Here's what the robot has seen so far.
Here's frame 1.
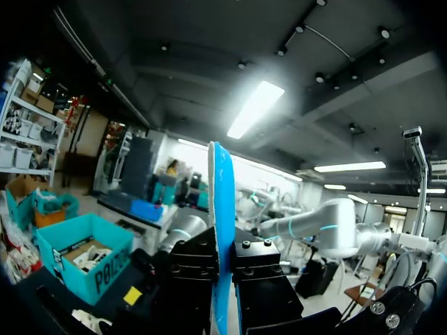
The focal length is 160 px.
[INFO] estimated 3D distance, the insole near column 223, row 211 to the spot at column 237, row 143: 4.83 meters
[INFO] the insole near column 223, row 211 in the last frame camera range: 0.09 meters
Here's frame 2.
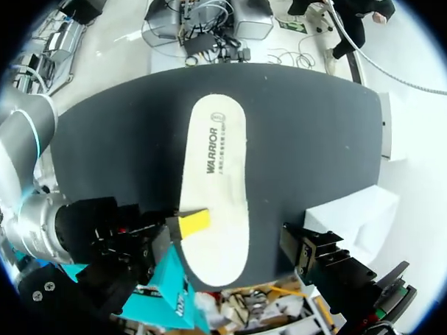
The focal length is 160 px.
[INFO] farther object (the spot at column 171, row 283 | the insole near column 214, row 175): the spot at column 171, row 283
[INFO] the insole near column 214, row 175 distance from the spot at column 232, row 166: 0.02 meters
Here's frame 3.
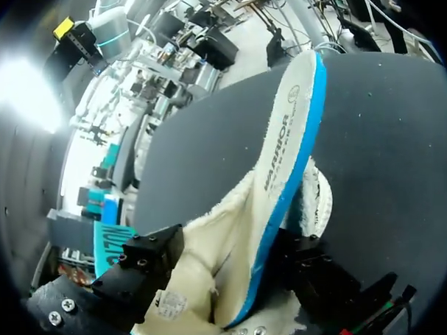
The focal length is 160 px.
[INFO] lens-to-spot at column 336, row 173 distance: 0.12 meters
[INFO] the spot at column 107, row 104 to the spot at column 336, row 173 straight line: 2.29 meters
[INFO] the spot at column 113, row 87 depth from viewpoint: 1.33 meters
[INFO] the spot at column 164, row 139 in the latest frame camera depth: 0.46 meters
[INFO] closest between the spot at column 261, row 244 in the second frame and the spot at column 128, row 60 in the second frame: the spot at column 261, row 244 in the second frame
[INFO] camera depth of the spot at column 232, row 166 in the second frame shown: 0.17 meters
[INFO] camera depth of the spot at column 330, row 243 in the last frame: 0.10 meters
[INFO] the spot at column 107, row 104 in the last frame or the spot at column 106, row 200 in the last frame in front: the spot at column 106, row 200 in the last frame
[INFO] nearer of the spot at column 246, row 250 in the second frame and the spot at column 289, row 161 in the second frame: the spot at column 246, row 250 in the second frame
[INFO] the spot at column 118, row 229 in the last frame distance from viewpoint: 0.39 meters
